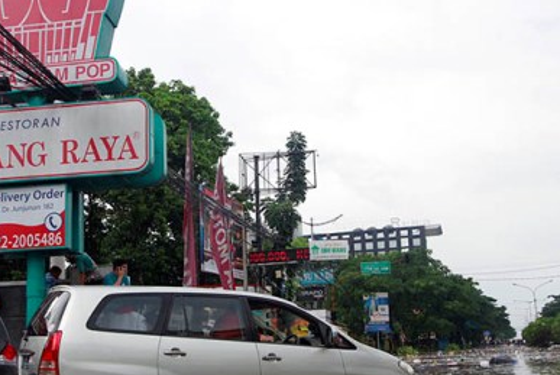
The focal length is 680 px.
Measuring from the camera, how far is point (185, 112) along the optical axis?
2966cm

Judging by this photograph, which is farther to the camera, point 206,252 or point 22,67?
point 206,252

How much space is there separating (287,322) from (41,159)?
341 inches

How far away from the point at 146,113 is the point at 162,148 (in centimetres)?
85

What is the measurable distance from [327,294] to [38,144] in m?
49.0

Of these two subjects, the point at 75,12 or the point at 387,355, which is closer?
the point at 387,355

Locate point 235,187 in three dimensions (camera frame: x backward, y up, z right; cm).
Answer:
(-3438, -2, -227)

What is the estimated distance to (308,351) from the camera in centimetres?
682

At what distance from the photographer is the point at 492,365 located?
14.7 m

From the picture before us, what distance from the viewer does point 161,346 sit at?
6196 millimetres

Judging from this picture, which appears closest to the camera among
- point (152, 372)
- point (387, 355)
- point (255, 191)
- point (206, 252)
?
point (152, 372)

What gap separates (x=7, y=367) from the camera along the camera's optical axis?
8404 millimetres

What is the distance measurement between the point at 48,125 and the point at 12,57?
148cm

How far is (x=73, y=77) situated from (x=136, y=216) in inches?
475

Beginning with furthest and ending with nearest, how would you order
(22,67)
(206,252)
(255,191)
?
(255,191) > (206,252) > (22,67)

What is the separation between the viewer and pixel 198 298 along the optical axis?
6.61 m

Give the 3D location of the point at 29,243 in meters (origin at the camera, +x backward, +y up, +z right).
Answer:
(-13.62, -1.15, -5.08)

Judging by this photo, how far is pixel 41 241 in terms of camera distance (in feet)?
44.7

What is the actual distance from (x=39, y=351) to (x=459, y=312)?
202 ft

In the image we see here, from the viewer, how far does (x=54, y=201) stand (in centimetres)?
1377

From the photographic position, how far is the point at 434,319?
62.6m

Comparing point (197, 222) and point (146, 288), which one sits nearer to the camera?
point (146, 288)

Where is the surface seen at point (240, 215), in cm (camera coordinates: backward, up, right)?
(-2973, -122, -172)
